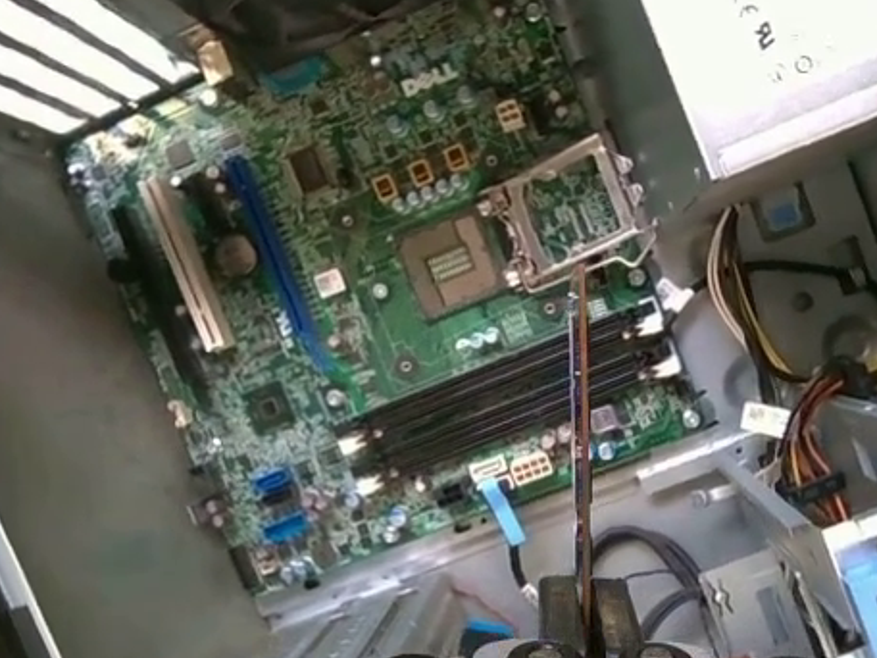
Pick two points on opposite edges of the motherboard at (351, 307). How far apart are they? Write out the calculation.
Real size: about 24.8 cm
Endpoints: (158, 377), (636, 204)
Apparent size = sqrt((636 - 158)^2 + (377 - 204)^2) = 508 px
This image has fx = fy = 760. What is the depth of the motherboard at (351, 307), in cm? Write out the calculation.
Depth = focal length * real size / apparent size = 760 * 24.8 / 508 = 37.1 cm
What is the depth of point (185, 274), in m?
0.357
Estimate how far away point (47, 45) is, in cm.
29.5
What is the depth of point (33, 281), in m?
0.324
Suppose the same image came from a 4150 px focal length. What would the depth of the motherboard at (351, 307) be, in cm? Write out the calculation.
Depth = focal length * real size / apparent size = 4150 * 24.8 / 508 = 202.6 cm
